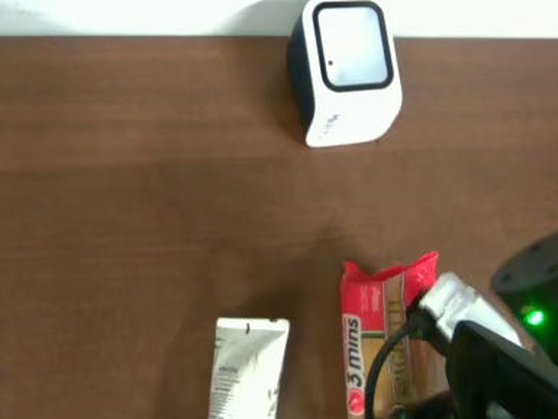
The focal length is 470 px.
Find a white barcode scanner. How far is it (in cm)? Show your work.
Pixel: (342, 67)
Opposite edges: (290, 79), (395, 58)
Apparent size = √((395 − 290)² + (79 − 58)²) = 107 px
Physical size ≈ 10.3 cm
Depth = focal length × physical size / apparent size = 470 × 10.3 / 107 = 45.2 cm
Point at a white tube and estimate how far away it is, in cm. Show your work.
Pixel: (250, 337)
Opposite edges: (211, 378), (278, 384)
Apparent size = √((278 − 211)² + (384 − 378)²) = 67 px
Physical size ≈ 4.8 cm
Depth = focal length × physical size / apparent size = 470 × 4.8 / 67 = 33.7 cm
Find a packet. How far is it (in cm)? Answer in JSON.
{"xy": [379, 295], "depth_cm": 36.0}
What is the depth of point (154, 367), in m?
0.37
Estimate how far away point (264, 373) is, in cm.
33.6
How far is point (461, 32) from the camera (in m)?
0.58
